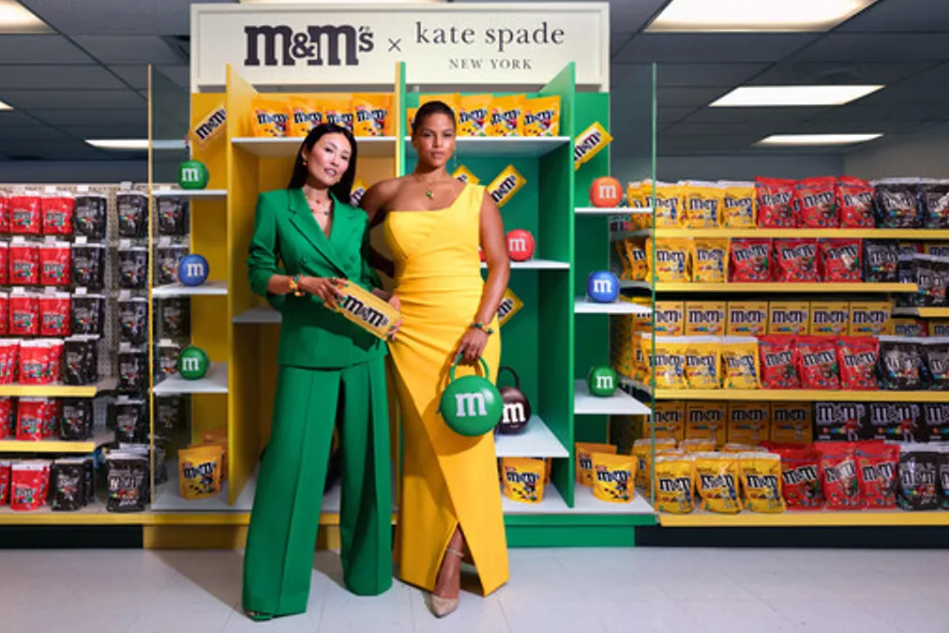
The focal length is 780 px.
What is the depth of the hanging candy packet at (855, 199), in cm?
391.4
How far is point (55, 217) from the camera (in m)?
3.799
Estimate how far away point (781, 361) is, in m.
3.883
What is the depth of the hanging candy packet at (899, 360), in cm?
388.3
